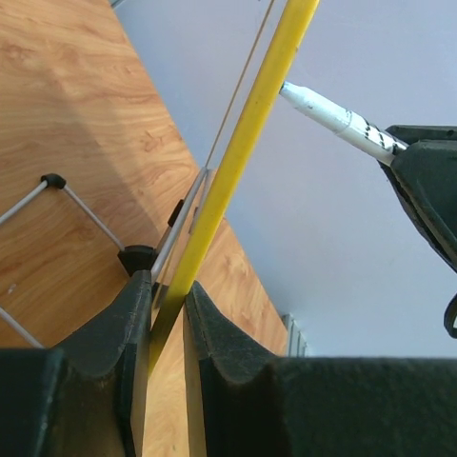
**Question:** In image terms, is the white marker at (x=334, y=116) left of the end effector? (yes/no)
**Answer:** no

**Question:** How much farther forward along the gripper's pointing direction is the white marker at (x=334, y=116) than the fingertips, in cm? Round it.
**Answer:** 4 centimetres

